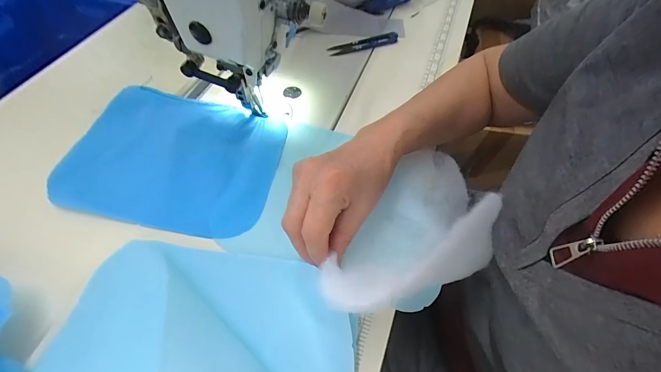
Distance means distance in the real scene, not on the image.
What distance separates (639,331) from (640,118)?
12.5cm

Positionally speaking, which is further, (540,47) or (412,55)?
(412,55)

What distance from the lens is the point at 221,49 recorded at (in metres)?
0.279

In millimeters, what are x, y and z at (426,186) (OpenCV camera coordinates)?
(94, 1, 308)

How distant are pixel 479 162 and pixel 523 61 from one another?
0.505m

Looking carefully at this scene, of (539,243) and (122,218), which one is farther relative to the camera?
(122,218)

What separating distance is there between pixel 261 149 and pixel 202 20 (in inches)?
5.49

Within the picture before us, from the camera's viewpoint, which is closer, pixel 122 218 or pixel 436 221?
pixel 436 221

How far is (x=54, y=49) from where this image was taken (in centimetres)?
82.5

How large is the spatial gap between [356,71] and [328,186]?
28.1cm

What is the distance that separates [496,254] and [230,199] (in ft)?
0.825

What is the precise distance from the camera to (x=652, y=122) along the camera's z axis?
18.5 centimetres

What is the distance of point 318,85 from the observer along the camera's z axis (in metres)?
0.434

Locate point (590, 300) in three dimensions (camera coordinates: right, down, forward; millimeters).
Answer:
(154, 68, 185)

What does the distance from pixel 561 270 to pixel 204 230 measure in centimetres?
29.1

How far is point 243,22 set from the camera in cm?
26.3

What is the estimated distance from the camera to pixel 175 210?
0.318m

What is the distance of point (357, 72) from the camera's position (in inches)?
17.52

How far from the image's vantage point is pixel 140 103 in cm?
37.9

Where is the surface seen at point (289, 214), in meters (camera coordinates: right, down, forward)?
(-0.031, 0.021, 0.238)

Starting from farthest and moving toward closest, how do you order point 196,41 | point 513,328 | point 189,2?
point 196,41, point 189,2, point 513,328

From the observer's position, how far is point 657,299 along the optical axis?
0.152m

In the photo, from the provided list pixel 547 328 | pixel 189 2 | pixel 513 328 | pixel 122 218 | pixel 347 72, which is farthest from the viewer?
pixel 347 72
